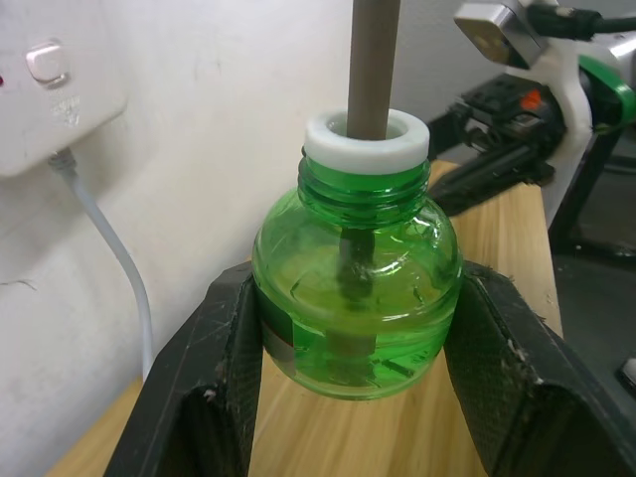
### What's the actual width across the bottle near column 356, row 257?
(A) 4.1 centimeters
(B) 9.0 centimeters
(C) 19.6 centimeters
A

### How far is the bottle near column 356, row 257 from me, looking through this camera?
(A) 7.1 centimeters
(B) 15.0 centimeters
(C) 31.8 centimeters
A

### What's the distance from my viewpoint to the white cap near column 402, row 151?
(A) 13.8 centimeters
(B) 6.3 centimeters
B

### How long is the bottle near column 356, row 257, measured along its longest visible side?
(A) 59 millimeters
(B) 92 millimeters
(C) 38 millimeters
A

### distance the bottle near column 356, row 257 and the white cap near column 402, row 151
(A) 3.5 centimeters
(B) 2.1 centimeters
B

